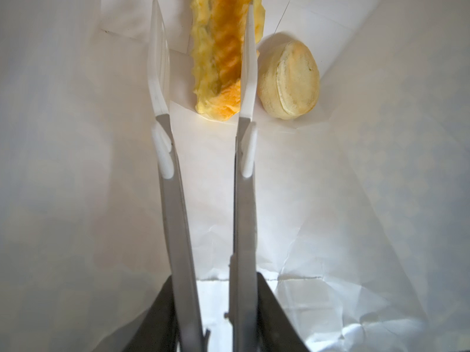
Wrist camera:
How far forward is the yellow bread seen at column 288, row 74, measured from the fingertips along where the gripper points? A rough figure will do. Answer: 17 centimeters.
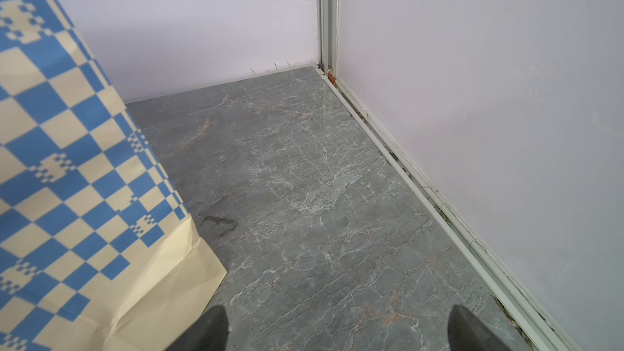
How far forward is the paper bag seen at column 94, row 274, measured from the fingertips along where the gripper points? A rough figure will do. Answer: 5 centimeters.
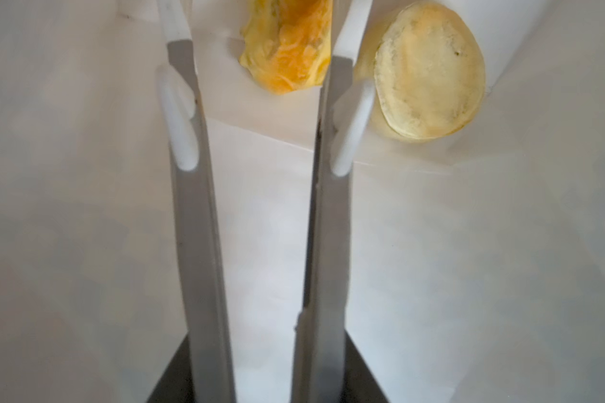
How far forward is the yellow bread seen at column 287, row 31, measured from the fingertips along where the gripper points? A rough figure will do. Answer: 12 centimeters.
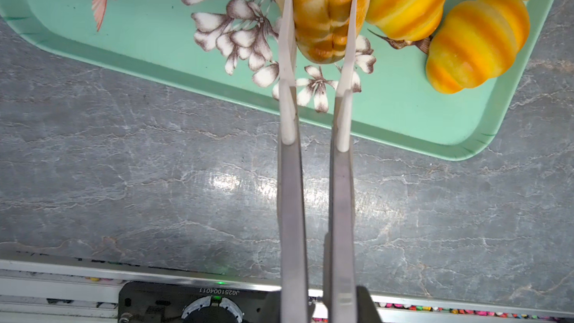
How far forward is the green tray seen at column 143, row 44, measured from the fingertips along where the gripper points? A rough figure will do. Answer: 18 centimeters.
